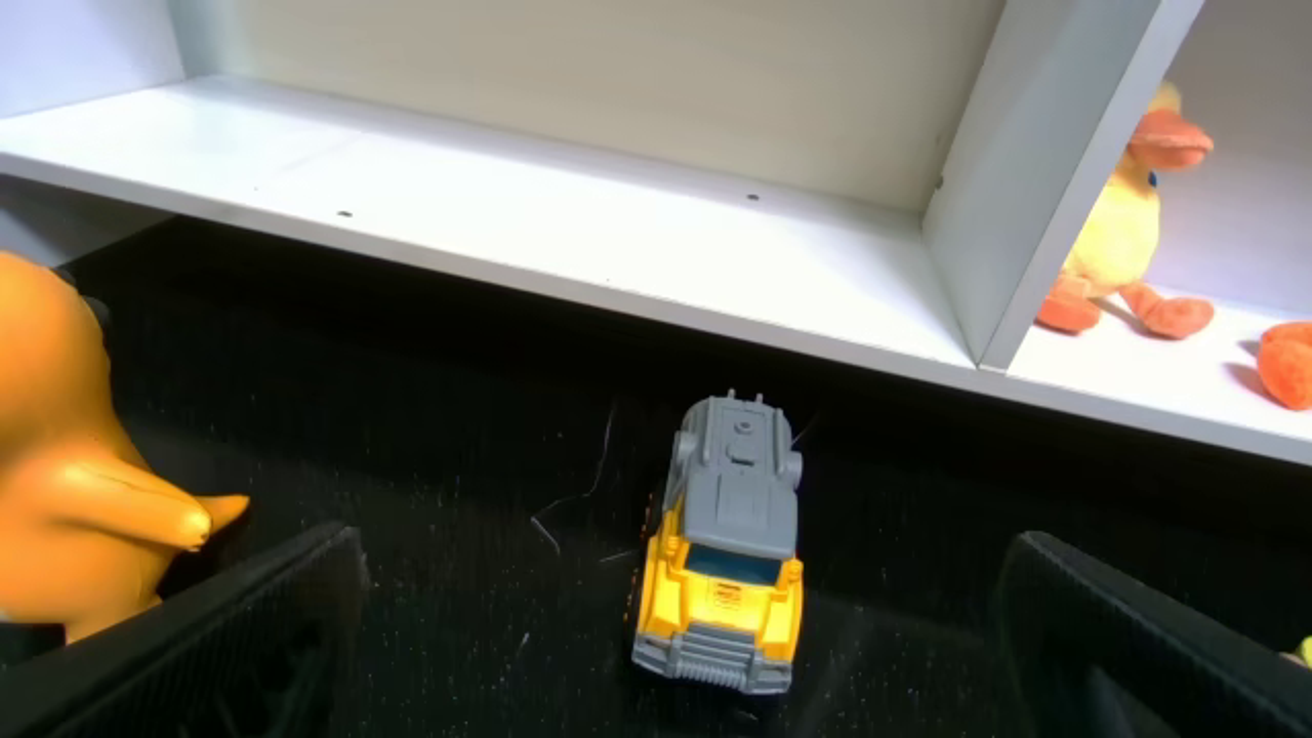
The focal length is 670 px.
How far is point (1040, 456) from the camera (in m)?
0.413
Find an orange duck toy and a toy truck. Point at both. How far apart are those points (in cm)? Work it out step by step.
Orange duck toy: at (97, 521), depth ≈ 20.4 cm
Toy truck: at (722, 572), depth ≈ 22.6 cm
Gap in the image plane ≈ 19.7 cm
Depth gap = 22.6 − 20.4 = 2.2 cm
Total distance = √(gap in the image plane² + depth gap²) = √(19.7² + 2.2²) = 19.8 cm
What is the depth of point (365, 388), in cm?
36.9
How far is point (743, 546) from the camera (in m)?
0.221
